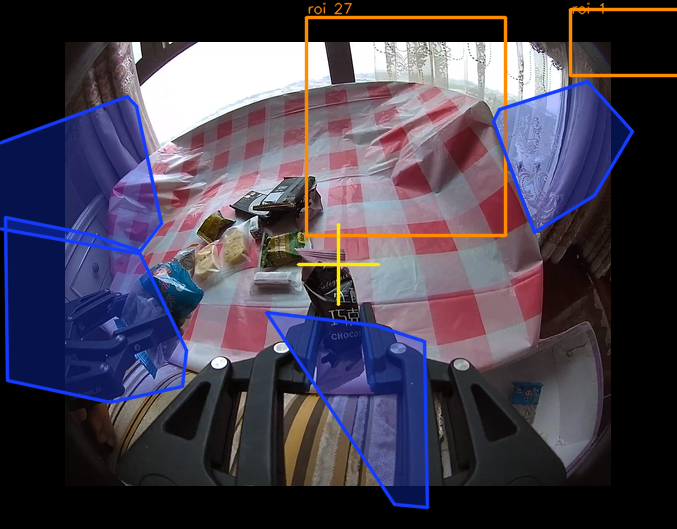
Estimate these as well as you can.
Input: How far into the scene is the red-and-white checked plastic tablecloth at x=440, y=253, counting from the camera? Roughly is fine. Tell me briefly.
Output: Maybe 23 cm.
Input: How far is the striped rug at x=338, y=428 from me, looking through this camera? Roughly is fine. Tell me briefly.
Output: 11 cm, roughly.
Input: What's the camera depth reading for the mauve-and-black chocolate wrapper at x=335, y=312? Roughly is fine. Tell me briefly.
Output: Close to 11 cm.
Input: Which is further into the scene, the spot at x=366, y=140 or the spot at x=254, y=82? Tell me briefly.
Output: The more distant is the spot at x=254, y=82.
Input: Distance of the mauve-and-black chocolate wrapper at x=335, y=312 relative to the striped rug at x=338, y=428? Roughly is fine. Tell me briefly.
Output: roughly 10 cm
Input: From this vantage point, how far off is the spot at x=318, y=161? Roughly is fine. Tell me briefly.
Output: Approximately 40 cm.
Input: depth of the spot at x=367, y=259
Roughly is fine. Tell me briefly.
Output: Around 24 cm.
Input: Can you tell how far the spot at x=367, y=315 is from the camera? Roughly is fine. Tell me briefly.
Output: Looks like 11 cm.
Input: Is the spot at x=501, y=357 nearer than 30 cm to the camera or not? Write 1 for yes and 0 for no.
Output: 1
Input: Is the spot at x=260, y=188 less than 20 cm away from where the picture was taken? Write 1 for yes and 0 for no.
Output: 0
